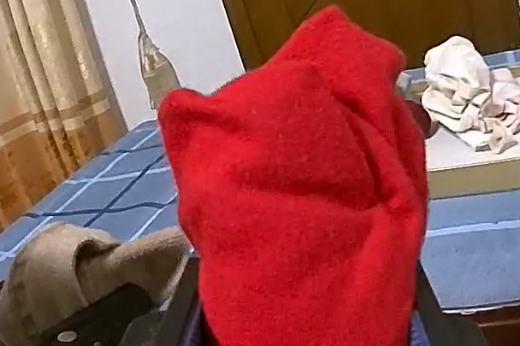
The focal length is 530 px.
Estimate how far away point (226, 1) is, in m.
1.526
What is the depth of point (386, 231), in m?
0.102
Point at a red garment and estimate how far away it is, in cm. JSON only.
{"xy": [300, 167], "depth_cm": 10.2}
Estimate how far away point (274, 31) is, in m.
1.565
